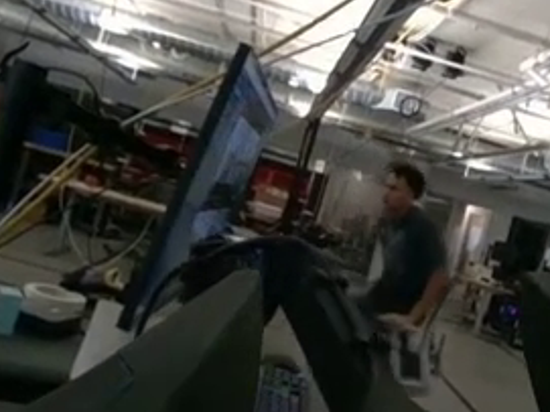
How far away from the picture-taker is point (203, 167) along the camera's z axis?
912mm

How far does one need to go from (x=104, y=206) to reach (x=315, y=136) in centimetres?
214.0

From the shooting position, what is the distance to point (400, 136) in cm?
536.3

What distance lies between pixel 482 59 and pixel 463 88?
269 mm

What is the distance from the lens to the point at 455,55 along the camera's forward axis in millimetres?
5230

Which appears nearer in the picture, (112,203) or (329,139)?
(329,139)

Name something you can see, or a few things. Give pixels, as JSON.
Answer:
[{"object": "tilted flat monitor", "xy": [212, 179]}, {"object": "dark shirt", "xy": [400, 248]}]

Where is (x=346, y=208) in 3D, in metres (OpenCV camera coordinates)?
(0.581, 0.014, 5.297)

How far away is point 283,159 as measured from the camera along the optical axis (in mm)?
5205

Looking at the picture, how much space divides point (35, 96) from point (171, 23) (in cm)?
459.7

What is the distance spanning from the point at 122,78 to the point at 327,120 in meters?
1.697

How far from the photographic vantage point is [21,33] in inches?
210.73

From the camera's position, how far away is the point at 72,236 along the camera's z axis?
6315mm

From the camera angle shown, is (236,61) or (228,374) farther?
(236,61)

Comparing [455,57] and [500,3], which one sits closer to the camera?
[500,3]

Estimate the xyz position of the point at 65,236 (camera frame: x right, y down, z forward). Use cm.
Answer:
(-193.7, 27.9, 635.1)

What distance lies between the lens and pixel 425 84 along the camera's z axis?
209.17 inches

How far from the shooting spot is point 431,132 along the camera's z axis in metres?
5.342
